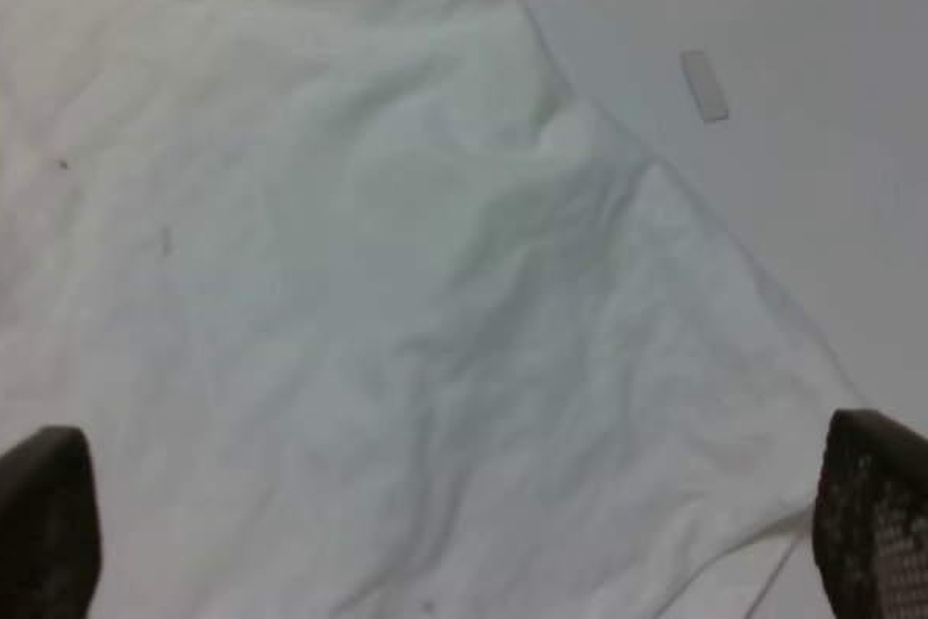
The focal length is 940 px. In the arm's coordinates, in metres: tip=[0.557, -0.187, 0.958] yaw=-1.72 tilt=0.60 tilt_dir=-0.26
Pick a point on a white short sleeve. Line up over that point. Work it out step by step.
White short sleeve: at (320, 261)
Where the gripper would land: (394, 460)
Gap right in the image ≈ -0.026 m
Gap up in the image ≈ 0.069 m
Image right, in the arm's axes = (cos(yaw), sin(yaw)) = (cos(-1.72), sin(-1.72)) = (-0.149, -0.989)
Image up, in the arm's axes = (-sin(yaw), cos(yaw)) = (0.989, -0.149)
Move = gap right * image right + gap up * image up = -0.026 * (-0.149, -0.989) + 0.069 * (0.989, -0.149) = (0.072, 0.015) m
Goal = tip + move = (0.557, -0.187) + (0.072, 0.015) = (0.629, -0.172) m
Distance to move = sqrt(0.072^2 + 0.015^2) = 0.074 m
Lined up before the move (within 0.02 m)? 0.074 >= 0.02, so no
